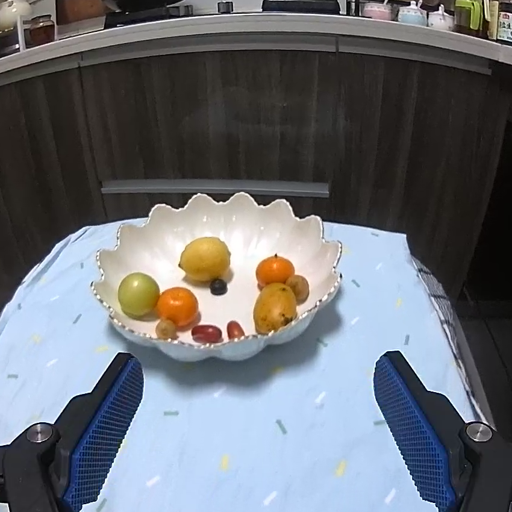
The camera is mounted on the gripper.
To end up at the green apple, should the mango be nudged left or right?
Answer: left
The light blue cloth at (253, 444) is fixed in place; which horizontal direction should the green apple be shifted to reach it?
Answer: right
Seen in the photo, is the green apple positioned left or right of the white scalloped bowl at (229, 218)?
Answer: left
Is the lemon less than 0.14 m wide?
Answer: yes
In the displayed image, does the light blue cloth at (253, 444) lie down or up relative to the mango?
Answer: down
